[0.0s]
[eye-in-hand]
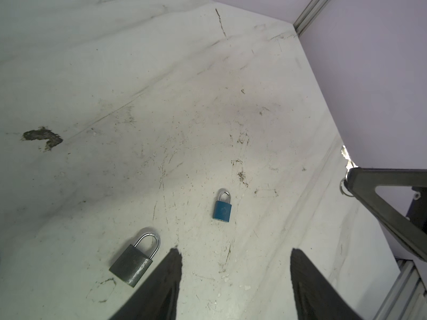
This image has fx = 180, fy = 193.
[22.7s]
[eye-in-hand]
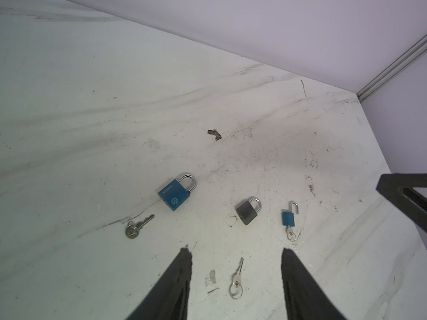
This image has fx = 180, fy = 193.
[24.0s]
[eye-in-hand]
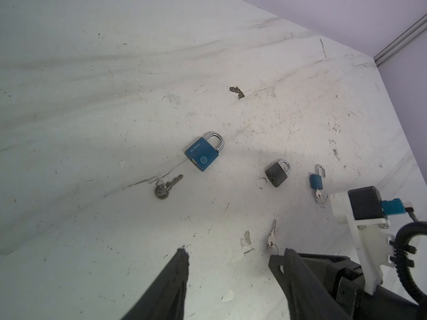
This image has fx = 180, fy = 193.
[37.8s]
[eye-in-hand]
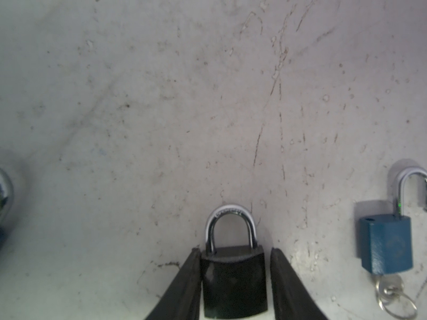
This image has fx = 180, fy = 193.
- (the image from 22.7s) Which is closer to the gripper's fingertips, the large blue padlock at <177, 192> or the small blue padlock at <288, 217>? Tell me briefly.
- the large blue padlock
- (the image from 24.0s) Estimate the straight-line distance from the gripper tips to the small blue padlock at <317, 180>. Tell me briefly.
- My estimate: 29.3 cm.
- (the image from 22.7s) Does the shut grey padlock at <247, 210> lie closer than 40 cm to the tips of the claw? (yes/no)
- Yes
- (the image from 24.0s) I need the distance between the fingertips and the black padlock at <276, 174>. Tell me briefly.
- 22.6 cm in a straight line.
